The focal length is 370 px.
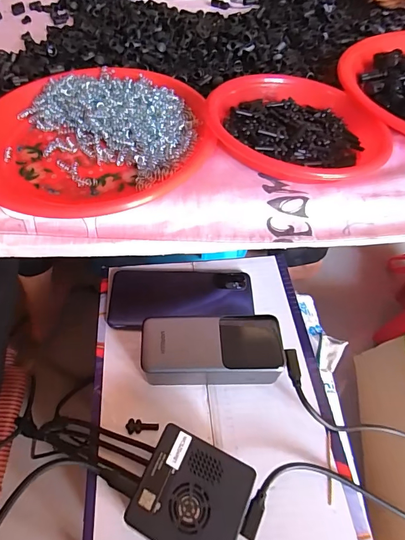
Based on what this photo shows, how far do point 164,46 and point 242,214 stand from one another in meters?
0.28

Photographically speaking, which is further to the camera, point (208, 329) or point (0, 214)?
point (208, 329)

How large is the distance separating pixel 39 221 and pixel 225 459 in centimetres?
24.3

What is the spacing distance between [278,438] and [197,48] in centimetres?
45.1

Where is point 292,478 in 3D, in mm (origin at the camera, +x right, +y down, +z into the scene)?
(75, 175, 347)

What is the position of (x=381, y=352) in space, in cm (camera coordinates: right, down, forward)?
(28.5, 12.8, 65.1)

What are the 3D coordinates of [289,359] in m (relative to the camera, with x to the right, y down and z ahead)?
(0.078, 0.081, 0.368)

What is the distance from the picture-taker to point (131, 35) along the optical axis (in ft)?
1.48

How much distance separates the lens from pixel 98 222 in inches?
12.04

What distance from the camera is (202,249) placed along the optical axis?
0.32 metres

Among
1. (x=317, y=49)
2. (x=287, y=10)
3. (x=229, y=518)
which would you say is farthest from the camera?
(x=287, y=10)

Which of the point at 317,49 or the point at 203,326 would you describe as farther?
the point at 317,49

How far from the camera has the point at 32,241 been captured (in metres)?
0.30

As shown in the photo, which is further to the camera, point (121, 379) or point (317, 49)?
point (317, 49)

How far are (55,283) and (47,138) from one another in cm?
45.5

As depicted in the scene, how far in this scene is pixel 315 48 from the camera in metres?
0.45

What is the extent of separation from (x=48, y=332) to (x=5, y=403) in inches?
14.03

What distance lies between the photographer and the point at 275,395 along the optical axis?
38.5 cm

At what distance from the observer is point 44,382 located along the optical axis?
1.784 ft

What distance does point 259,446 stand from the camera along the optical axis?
0.36 m

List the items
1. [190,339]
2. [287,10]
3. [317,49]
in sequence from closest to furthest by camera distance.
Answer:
[190,339] → [317,49] → [287,10]

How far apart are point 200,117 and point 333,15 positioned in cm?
29.9

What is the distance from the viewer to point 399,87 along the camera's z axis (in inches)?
15.36
